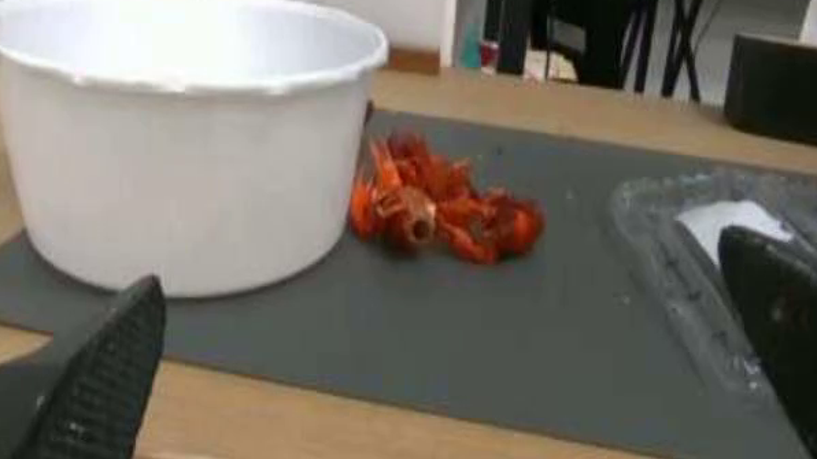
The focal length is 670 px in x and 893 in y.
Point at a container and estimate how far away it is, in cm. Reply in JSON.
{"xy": [184, 125], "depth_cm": 29.1}
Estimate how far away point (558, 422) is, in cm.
28.2
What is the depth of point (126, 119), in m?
0.288
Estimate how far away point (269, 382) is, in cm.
28.9
